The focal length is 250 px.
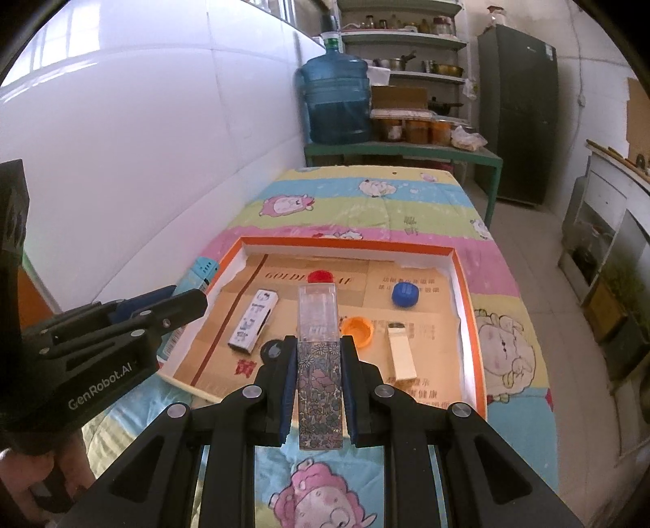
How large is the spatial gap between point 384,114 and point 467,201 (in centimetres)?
60.7

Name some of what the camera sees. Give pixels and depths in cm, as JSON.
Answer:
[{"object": "tray", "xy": [463, 293], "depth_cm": 23.7}]

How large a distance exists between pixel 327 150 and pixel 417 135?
0.372 m

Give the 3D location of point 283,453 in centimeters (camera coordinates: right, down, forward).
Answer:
(-3.0, 14.0, 16.3)

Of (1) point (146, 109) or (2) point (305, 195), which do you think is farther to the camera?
(2) point (305, 195)

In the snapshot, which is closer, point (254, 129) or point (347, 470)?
point (347, 470)

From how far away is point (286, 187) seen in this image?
0.594 meters

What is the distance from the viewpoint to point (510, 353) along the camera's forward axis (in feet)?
0.648

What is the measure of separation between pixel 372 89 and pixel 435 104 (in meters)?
1.131

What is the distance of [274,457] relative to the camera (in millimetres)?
160

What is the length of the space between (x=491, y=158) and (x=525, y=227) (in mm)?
950

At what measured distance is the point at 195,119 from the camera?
0.343 m

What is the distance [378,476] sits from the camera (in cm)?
14.1

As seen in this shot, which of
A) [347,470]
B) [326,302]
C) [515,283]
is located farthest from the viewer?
[515,283]

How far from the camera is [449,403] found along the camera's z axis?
0.176 meters

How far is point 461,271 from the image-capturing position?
0.820 feet

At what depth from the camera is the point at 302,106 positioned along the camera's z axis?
83.4 cm

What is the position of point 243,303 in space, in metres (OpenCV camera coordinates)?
(-0.092, 0.030, 0.289)
